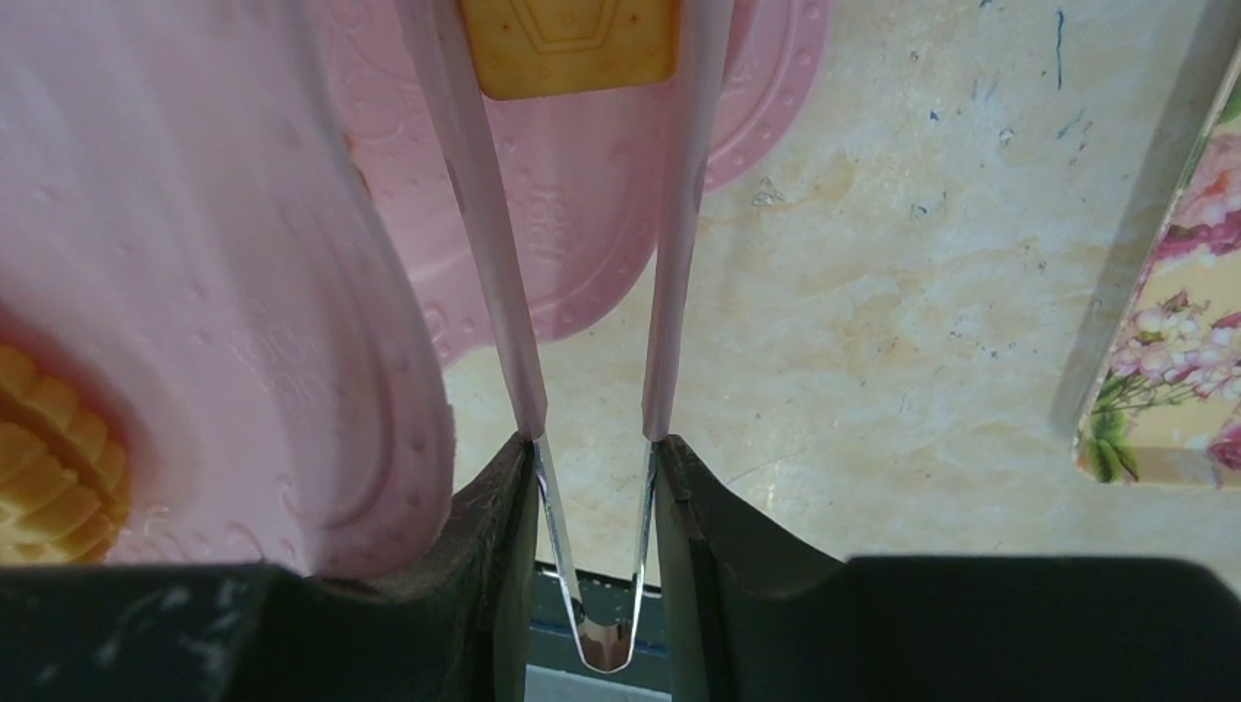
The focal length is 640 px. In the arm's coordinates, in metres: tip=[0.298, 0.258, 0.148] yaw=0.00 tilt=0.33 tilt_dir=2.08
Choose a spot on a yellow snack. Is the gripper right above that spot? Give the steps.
Yellow snack: at (553, 47)
Spot straight below the gripper: (662, 231)
Error right in the image ~ -0.011 m
Error up in the image ~ 0.082 m
Image right, in the arm's axes = (cos(yaw), sin(yaw)) = (cos(0.00), sin(0.00)) = (1.000, 0.000)
Image up, in the arm's axes = (-sin(yaw), cos(yaw)) = (0.000, 1.000)
Move = error right * image right + error up * image up = -0.011 * (1.000, 0.000) + 0.082 * (0.000, 1.000) = (-0.011, 0.082) m
New position = tip + move = (0.298, 0.258) + (-0.011, 0.082) = (0.287, 0.340) m
Length of the move = sqrt((-0.011)**2 + 0.082**2) = 0.083 m
Lined up (within 0.02 m)? 0.083 >= 0.02, so no
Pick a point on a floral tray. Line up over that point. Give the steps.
Floral tray: at (1161, 417)
Spot straight below the gripper: (662, 231)
Error right in the image ~ 0.219 m
Error up in the image ~ -0.068 m
Image right, in the arm's axes = (cos(yaw), sin(yaw)) = (cos(0.00), sin(0.00)) = (1.000, 0.000)
Image up, in the arm's axes = (-sin(yaw), cos(yaw)) = (0.000, 1.000)
Move = error right * image right + error up * image up = 0.219 * (1.000, 0.000) + (-0.068) * (0.000, 1.000) = (0.219, -0.068) m
New position = tip + move = (0.298, 0.258) + (0.219, -0.068) = (0.517, 0.190) m
Length of the move = sqrt(0.219**2 + (-0.068)**2) = 0.229 m
Lined up to begin with (within 0.02 m)? 0.229 >= 0.02, so no
